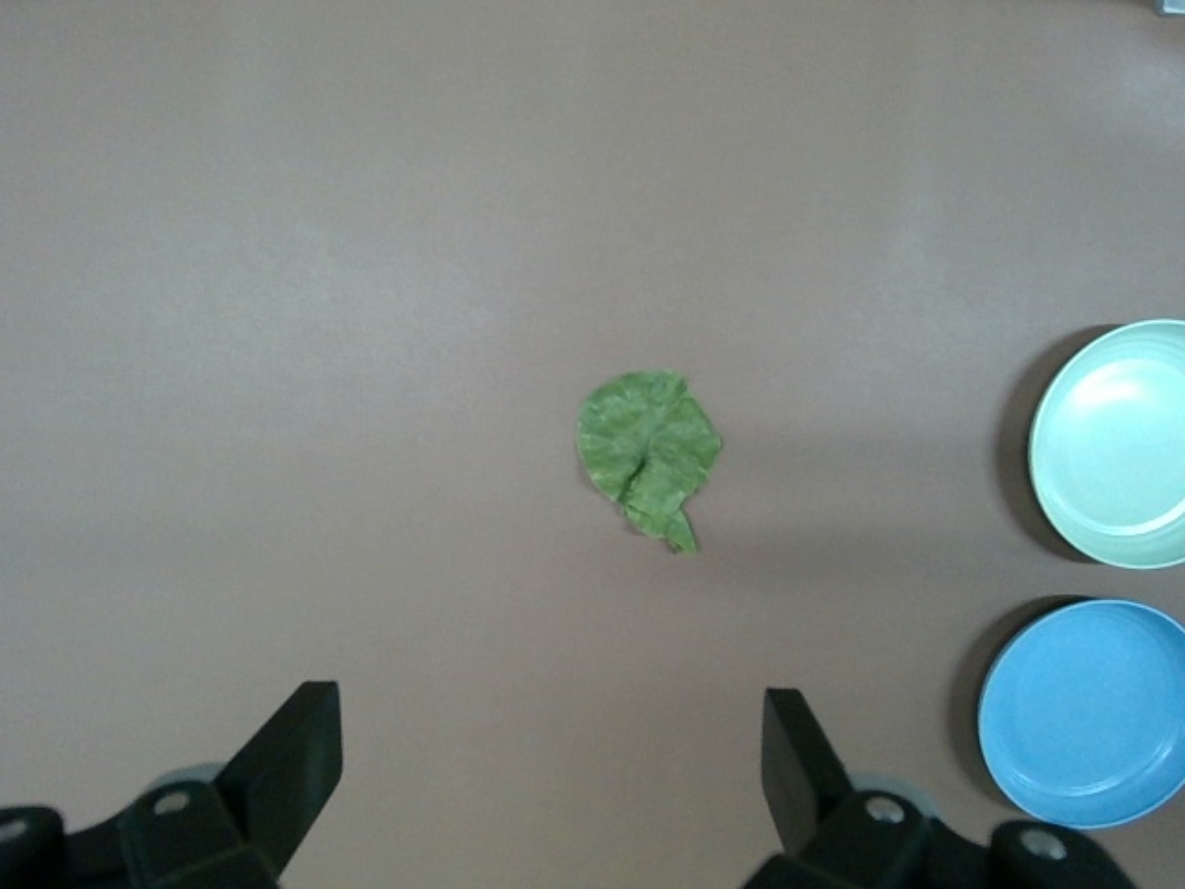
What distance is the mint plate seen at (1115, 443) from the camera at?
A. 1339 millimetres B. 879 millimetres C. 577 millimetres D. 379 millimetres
C
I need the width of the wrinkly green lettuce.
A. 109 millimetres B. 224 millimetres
A
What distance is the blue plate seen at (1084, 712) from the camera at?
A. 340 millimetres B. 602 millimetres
B
